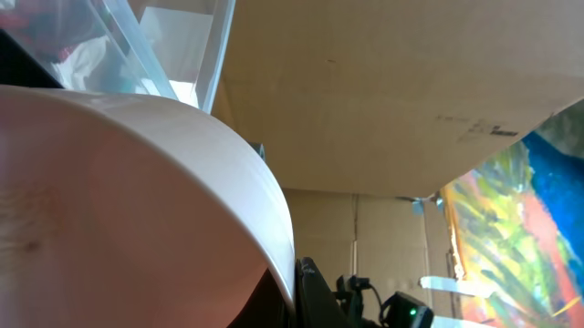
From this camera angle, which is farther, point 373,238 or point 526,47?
point 373,238

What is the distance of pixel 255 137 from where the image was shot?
34.82 inches

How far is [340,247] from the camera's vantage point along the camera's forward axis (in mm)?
1212

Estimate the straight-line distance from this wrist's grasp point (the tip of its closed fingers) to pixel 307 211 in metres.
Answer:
1.179

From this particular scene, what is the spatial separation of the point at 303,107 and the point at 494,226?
3.723ft

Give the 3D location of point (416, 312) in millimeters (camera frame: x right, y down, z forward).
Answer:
(217, 260, 517)

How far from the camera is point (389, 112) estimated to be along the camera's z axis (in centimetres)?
72.4

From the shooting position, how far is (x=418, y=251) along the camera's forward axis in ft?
4.011

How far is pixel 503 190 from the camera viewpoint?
54.50 inches

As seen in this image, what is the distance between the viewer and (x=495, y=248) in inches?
50.61

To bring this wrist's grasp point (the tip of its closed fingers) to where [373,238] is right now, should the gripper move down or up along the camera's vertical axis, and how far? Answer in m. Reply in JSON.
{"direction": "down", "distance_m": 0.270}

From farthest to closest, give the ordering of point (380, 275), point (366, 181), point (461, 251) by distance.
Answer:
point (461, 251) → point (380, 275) → point (366, 181)

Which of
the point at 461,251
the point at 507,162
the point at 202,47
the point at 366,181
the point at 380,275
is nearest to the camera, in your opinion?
the point at 202,47

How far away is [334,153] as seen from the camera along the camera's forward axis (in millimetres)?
931

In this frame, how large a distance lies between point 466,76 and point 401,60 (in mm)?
145

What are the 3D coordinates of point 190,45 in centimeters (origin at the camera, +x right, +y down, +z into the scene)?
(-8.8, -10.3, 25.3)

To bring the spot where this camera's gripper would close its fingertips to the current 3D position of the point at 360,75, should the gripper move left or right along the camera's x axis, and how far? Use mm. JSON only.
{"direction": "right", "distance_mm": 143}

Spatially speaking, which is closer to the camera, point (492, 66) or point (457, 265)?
point (492, 66)

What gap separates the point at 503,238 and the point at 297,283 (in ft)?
5.155

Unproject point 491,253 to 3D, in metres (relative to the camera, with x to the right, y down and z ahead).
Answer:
(0.863, 0.386, 1.276)

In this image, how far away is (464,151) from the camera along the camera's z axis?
0.853m

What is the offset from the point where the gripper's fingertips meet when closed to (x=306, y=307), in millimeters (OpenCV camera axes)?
(4, -4, -33)

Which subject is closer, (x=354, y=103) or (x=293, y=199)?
(x=354, y=103)

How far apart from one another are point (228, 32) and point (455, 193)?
54.22 inches

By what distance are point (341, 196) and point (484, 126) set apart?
2.170 ft

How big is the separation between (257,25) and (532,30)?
0.467 metres

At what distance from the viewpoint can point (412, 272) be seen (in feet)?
3.905
